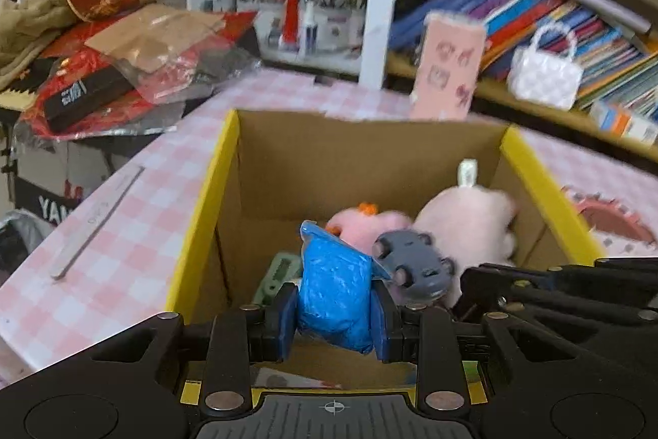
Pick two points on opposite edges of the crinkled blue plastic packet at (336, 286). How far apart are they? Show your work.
Physical size ≈ 3.9 cm
Edges: (327, 341), (344, 243)
Apparent size = √((344 - 327)² + (341 - 243)²) = 99 px
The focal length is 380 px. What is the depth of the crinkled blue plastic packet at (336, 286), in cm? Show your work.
Depth = focal length · physical size / apparent size = 380 · 3.9 / 99 = 15.0 cm
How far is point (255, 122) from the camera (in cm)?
28.5
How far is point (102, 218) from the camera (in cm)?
32.9
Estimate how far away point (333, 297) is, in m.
0.136
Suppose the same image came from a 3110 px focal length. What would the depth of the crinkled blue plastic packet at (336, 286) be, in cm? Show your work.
Depth = focal length · physical size / apparent size = 3110 · 3.9 / 99 = 122.5 cm
